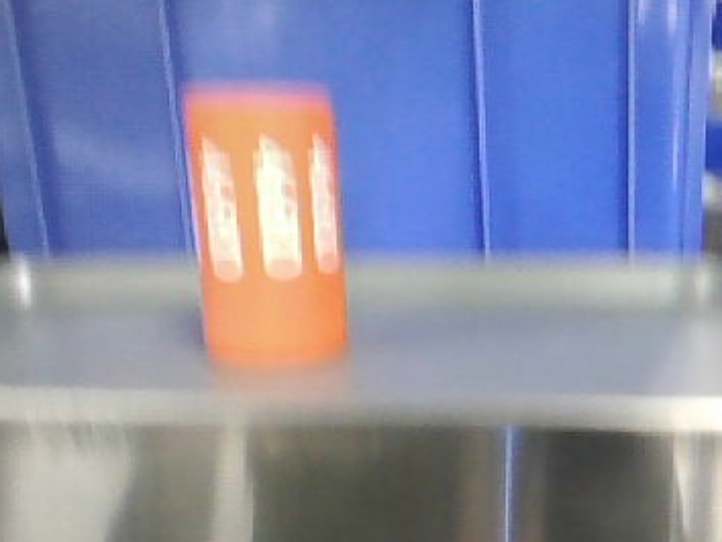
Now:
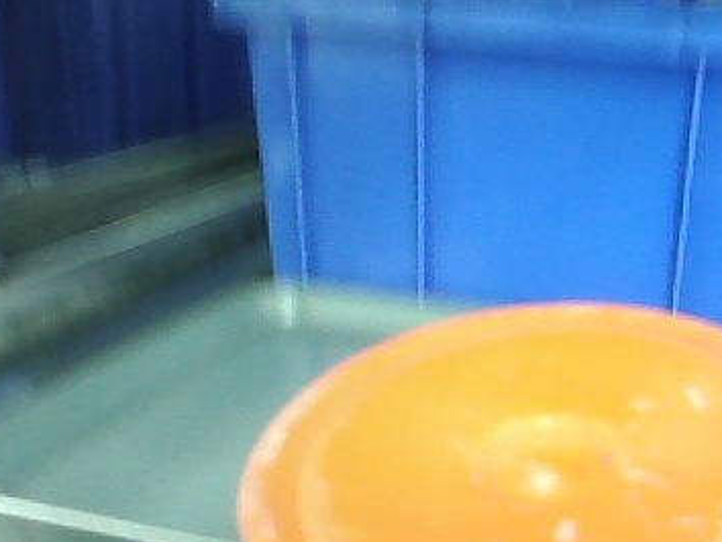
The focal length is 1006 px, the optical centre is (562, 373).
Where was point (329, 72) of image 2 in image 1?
out of view
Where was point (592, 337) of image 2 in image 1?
moved
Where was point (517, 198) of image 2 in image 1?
hidden
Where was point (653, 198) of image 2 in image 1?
[445, 101]
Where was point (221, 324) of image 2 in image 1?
out of view
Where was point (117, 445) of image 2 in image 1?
out of view
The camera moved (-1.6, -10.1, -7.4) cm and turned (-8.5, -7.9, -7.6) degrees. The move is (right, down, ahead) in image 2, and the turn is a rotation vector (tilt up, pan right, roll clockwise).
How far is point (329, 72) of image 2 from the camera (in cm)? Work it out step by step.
Match in image 1: out of view, so can't triangulate
Depth ≈ 50.1 cm
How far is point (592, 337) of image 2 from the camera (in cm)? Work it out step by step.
Match in image 1: it moved, so can't triangulate
Depth ≈ 9.2 cm
